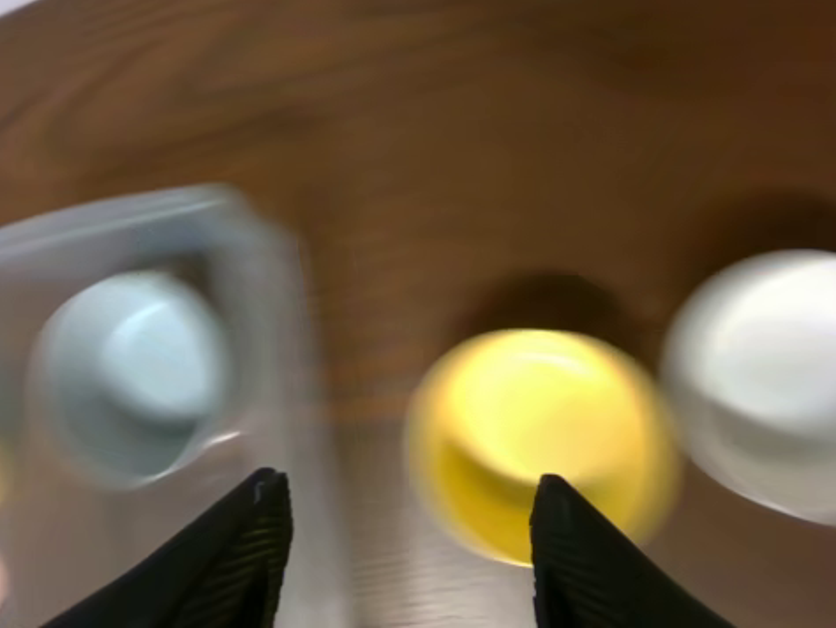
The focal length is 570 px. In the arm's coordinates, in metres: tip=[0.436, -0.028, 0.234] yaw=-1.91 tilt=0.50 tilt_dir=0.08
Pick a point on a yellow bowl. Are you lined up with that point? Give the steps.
Yellow bowl: at (537, 401)
Spot straight below the gripper: (495, 380)
Offset right in the picture ≈ 0.024 m
Offset up in the picture ≈ -0.012 m
Picture right, in the arm's axes = (cos(yaw), sin(yaw)) = (cos(-1.91), sin(-1.91)) = (-0.333, -0.943)
Picture up, in the arm's axes = (-sin(yaw), cos(yaw)) = (0.943, -0.333)
Move = offset right * picture right + offset up * picture up = 0.024 * (-0.333, -0.943) + (-0.012) * (0.943, -0.333) = (-0.019, -0.019) m
Target = tip + move = (0.436, -0.028) + (-0.019, -0.019) = (0.417, -0.047) m
Length of the move = sqrt((-0.019)^2 + (-0.019)^2) = 0.027 m
Lined up (within 0.02 m)? 0.027 >= 0.02, so no
